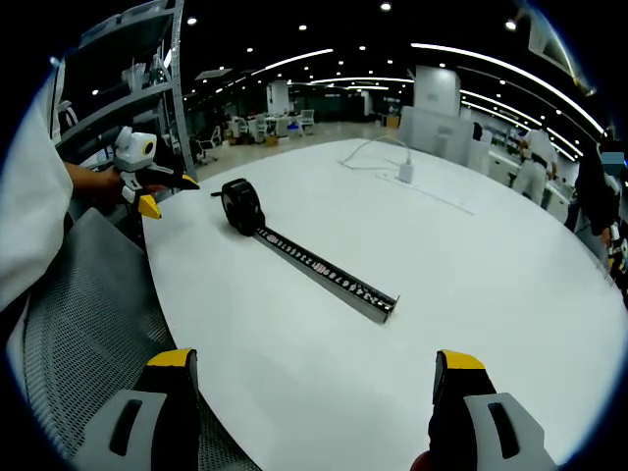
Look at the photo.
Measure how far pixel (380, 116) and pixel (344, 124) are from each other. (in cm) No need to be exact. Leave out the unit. 106
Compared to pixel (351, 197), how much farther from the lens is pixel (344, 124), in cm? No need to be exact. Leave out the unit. 441
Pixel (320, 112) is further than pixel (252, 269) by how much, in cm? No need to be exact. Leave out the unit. 447
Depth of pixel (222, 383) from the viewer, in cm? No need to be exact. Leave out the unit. 15
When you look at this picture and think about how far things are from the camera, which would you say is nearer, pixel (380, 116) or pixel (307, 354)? pixel (307, 354)
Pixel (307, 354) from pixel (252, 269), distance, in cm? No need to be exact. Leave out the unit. 14
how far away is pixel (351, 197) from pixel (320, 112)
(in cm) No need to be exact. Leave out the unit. 561
